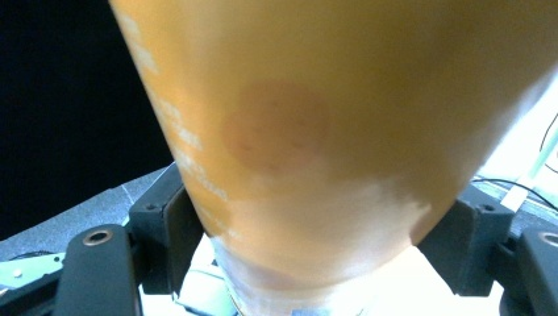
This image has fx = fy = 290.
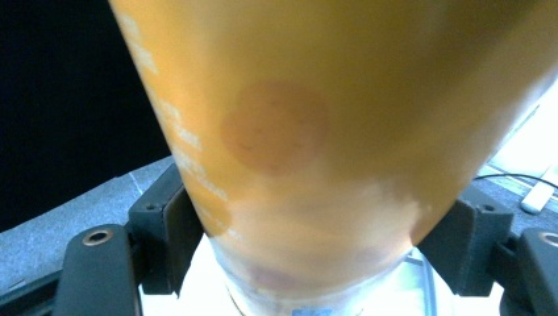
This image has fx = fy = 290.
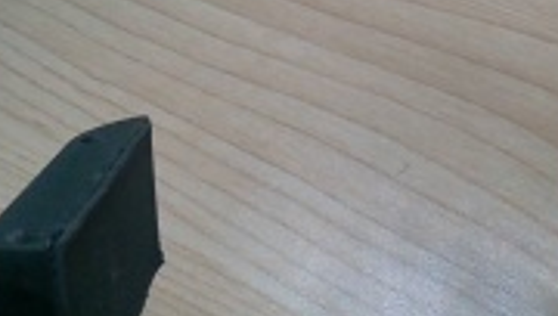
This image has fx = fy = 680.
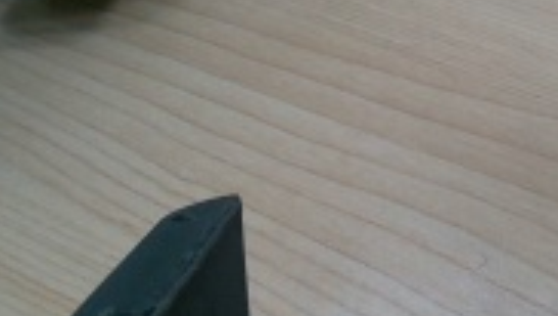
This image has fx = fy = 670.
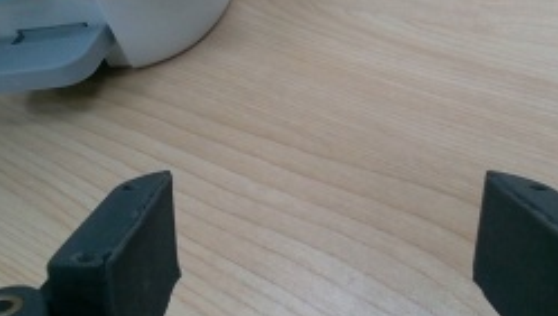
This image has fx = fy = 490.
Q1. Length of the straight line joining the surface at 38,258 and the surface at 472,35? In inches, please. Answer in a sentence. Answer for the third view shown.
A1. The surface at 472,35 lies at a distance from the surface at 38,258 of about 4.8 inches.

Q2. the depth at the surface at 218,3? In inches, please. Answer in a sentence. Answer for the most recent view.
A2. Measured from the camera, the surface at 218,3 is 10.8 inches away.

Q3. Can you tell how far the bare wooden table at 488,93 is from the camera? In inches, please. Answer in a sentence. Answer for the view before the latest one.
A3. Seen from the camera, the bare wooden table at 488,93 lies at a depth of 6.8 inches.

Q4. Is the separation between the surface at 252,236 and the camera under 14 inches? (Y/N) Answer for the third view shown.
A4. Y

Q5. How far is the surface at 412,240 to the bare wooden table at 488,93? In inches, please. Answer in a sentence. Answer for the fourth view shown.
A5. The direct distance between the surface at 412,240 and the bare wooden table at 488,93 works out to 2.0 inches.

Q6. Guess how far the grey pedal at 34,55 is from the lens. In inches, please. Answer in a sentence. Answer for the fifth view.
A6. The grey pedal at 34,55 is at a depth of 9.3 inches.

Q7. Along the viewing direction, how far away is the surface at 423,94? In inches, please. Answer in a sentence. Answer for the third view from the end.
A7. From the lens, the surface at 423,94 is about 6.0 inches away.

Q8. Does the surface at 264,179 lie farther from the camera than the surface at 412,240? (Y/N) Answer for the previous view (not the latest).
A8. Y

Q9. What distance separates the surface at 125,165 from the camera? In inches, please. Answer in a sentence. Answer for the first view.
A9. The surface at 125,165 has a depth from the camera of 48.3 inches.

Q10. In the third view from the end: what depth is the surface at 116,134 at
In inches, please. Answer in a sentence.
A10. The range from the camera to the surface at 116,134 is 3.7 inches.

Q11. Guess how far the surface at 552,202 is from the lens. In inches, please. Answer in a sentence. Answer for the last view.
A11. The surface at 552,202 has a depth from the camera of 3.3 inches.

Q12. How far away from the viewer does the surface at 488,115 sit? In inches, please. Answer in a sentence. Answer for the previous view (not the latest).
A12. The camera is separated from the surface at 488,115 by 6.7 inches.

